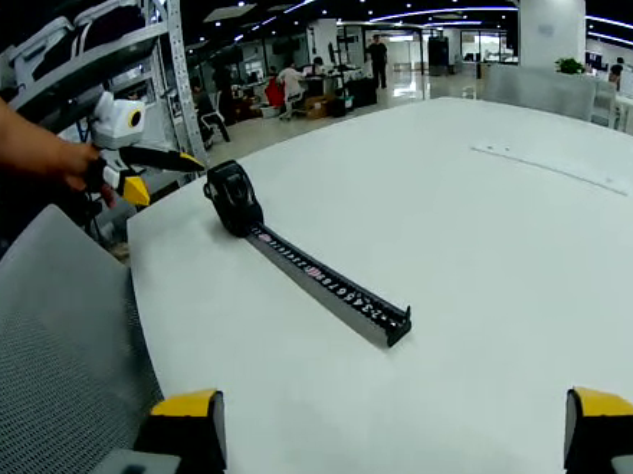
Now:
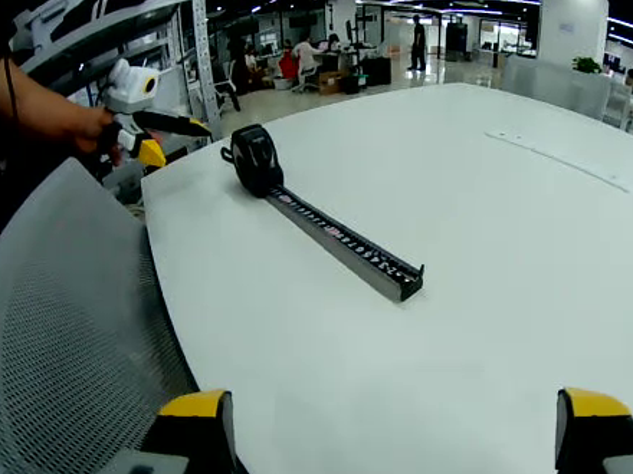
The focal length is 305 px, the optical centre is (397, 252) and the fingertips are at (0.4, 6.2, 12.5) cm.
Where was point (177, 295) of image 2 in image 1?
[161, 345]
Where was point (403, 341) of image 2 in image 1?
[392, 391]
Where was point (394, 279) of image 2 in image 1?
[380, 324]
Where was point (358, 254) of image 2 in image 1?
[340, 298]
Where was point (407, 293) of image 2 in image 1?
[393, 338]
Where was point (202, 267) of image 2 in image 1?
[183, 316]
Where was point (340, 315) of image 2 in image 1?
[324, 366]
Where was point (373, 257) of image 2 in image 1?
[356, 300]
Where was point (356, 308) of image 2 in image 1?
[341, 356]
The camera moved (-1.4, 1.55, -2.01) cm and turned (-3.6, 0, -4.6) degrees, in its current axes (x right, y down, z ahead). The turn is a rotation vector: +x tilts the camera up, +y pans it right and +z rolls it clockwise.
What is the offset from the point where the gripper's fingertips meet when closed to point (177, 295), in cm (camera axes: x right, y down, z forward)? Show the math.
Match in image 1: (161, 345)
Lens distortion: too large to triangulate
Depth by eye ≈ 23.5 cm
Right of the camera ≈ -21.0 cm
Down from the camera ≈ 4.1 cm
From the fingertips = (right, down, depth) - fingertips = (-21.0, 4.1, 23.5) - (0.4, 6.2, 12.5) = (-21.4, -2.1, 11.0) cm
Between the fingers? no
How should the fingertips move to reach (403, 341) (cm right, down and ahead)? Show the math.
Match in image 1: (392, 391)
Lens distortion: too large to triangulate
Depth by eye ≈ 21.0 cm
Right of the camera ≈ 0.5 cm
Down from the camera ≈ 6.3 cm
From the fingertips = (right, down, depth) - fingertips = (0.5, 6.3, 21.0) - (0.4, 6.2, 12.5) = (0.1, 0.1, 8.5) cm
Between the fingers? no
